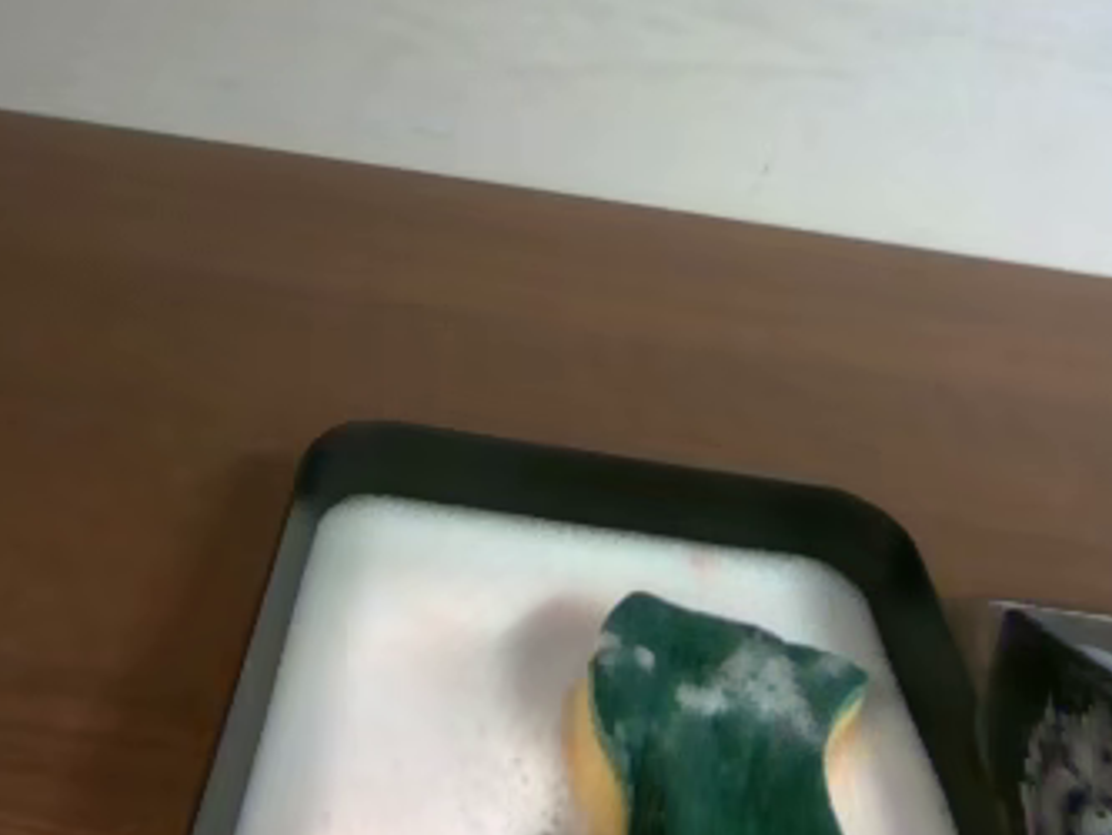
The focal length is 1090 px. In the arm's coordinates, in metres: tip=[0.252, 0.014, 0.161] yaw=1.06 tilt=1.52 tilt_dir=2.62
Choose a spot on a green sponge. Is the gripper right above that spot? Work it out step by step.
Green sponge: pixel (716, 706)
Spot straight below the gripper: below the image
Gap right in the image ~ 0.083 m
Gap up in the image ~ 0.119 m
Image right, in the arm's axes = (cos(yaw), sin(yaw)) = (cos(1.06), sin(1.06)) = (0.489, 0.872)
Image up, in the arm's axes = (-sin(yaw), cos(yaw)) = (-0.872, 0.489)
Move = gap right * image right + gap up * image up = 0.083 * (0.489, 0.872) + 0.119 * (-0.872, 0.489) = (-0.063, 0.131) m
New position = tip + move = (0.252, 0.014) + (-0.063, 0.131) = (0.189, 0.145) m
Length of the move = sqrt((-0.063)**2 + 0.131**2) = 0.145 m
Lined up (within 0.02 m)? 0.145 >= 0.02, so no
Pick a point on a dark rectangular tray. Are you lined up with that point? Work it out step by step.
Dark rectangular tray: pixel (375, 459)
Spot straight below the gripper: below the image
Gap right in the image ~ -0.007 m
Gap up in the image ~ 0.211 m
Image right, in the arm's axes = (cos(yaw), sin(yaw)) = (cos(1.06), sin(1.06)) = (0.489, 0.872)
Image up, in the arm's axes = (-sin(yaw), cos(yaw)) = (-0.872, 0.489)
Move = gap right * image right + gap up * image up = -0.007 * (0.489, 0.872) + 0.211 * (-0.872, 0.489) = (-0.187, 0.097) m
New position = tip + move = (0.252, 0.014) + (-0.187, 0.097) = (0.065, 0.111) m
Length of the move = sqrt((-0.187)**2 + 0.097**2) = 0.211 m
Lined up (within 0.02 m)? 0.211 >= 0.02, so no
